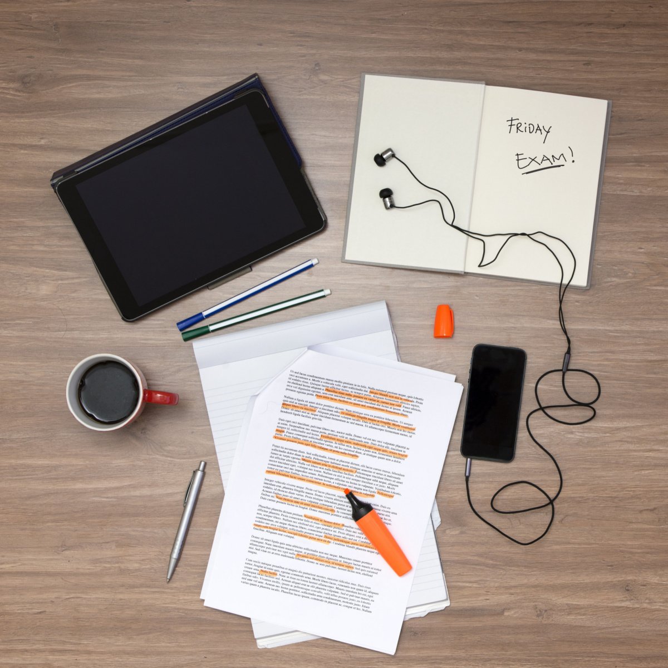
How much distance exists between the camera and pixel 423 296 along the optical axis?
32.3 inches

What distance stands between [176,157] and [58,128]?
0.20 m

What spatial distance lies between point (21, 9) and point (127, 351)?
1.81ft

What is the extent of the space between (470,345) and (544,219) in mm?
221

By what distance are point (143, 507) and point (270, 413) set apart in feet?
0.78

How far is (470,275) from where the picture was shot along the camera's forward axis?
82 centimetres

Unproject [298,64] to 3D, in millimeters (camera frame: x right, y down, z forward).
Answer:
(-54, -413, 821)

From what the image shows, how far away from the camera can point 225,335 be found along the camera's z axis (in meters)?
0.82

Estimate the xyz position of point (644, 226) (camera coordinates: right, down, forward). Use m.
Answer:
(0.48, -0.16, 0.82)

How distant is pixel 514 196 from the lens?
32.0 inches

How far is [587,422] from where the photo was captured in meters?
0.81

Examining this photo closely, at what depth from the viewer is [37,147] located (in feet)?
2.70

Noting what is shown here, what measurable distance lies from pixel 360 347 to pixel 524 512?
347 millimetres

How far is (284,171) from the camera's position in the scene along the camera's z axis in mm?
796

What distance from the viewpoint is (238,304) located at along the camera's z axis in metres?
0.82

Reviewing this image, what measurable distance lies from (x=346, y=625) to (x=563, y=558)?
34 cm

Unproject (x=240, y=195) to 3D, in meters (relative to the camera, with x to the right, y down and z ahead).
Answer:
(-0.14, -0.20, 0.79)

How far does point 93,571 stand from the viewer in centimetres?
81
